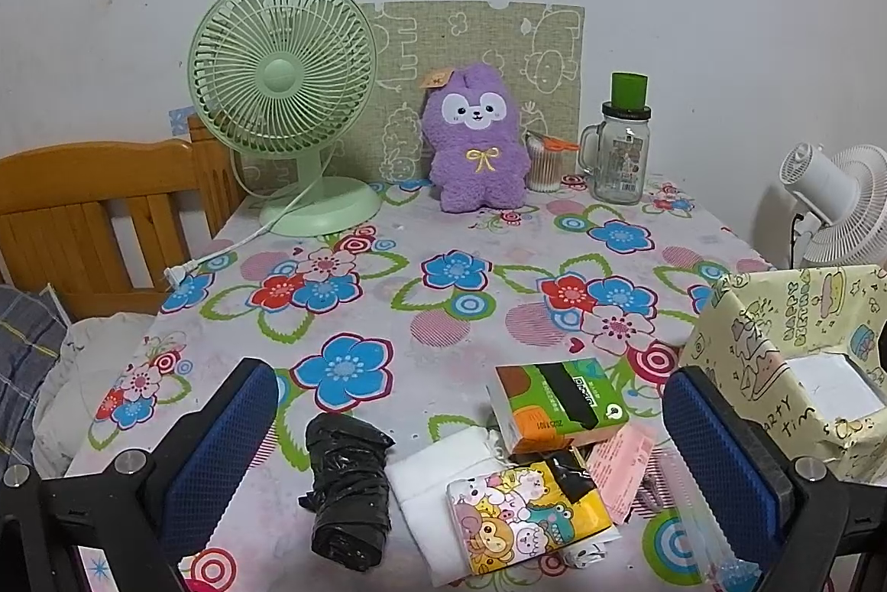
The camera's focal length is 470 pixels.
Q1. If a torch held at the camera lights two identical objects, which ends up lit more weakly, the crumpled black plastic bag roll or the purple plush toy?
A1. The purple plush toy.

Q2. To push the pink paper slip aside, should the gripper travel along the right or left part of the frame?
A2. Right.

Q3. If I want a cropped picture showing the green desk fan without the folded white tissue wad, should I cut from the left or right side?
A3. Right.

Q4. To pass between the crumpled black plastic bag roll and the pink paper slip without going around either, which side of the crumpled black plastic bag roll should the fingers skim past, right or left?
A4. Right.

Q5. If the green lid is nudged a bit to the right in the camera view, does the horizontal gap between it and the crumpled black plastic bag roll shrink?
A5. No.

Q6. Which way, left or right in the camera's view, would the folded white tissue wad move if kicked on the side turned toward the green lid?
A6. Left.

